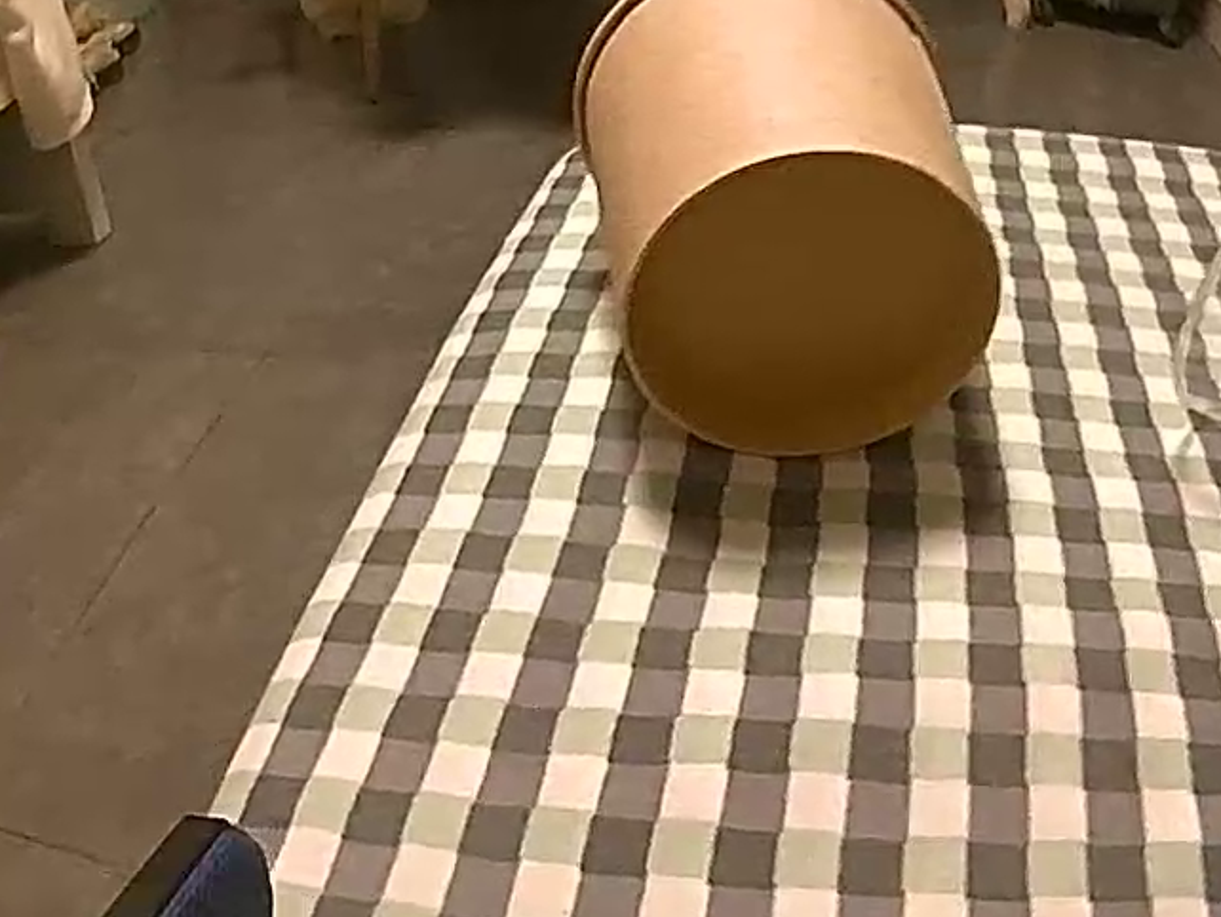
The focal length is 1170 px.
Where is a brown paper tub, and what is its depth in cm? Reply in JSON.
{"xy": [807, 274], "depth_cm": 20.8}
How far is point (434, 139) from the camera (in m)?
1.533
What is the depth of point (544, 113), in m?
1.605
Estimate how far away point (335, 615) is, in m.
0.200
